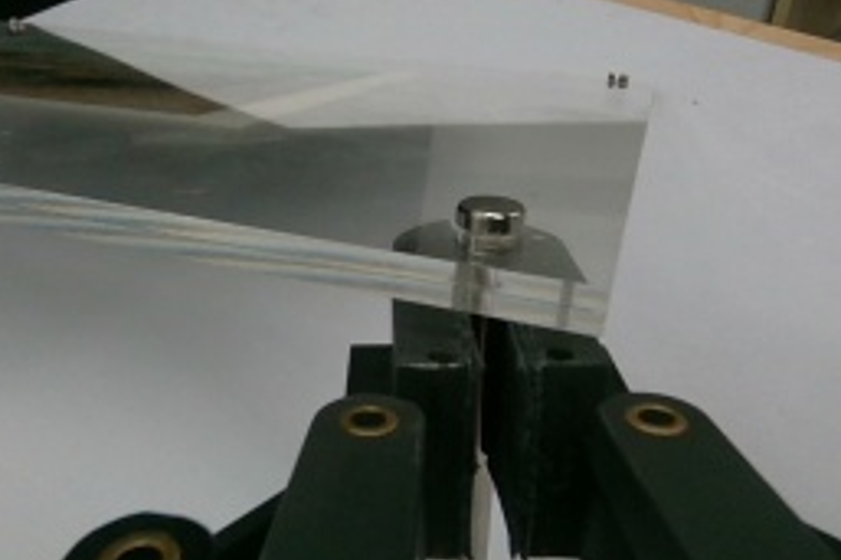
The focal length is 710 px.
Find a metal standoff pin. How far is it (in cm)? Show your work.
Position in the image: (489, 214)
Edge pixels: (456, 225), (521, 225)
Apparent span = 521 - 456 = 65 px
Actual span ≈ 1.0 cm
Depth = focal length × actual span / apparent span = 710 × 1.0 / 65 = 10.9 cm
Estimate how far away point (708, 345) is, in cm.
19.0
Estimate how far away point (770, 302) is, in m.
0.20
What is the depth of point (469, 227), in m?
0.11
